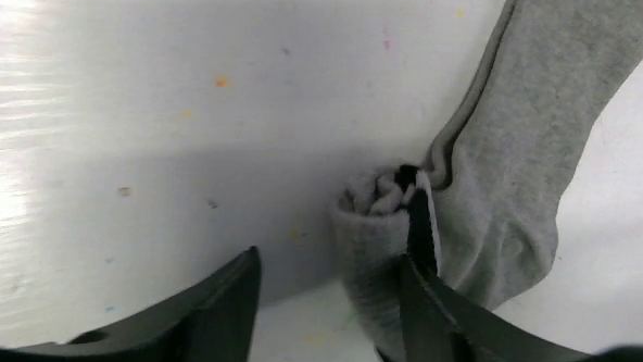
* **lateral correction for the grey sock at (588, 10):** right: 105 mm
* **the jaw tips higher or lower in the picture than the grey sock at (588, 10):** lower
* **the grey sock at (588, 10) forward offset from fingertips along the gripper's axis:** 95 mm
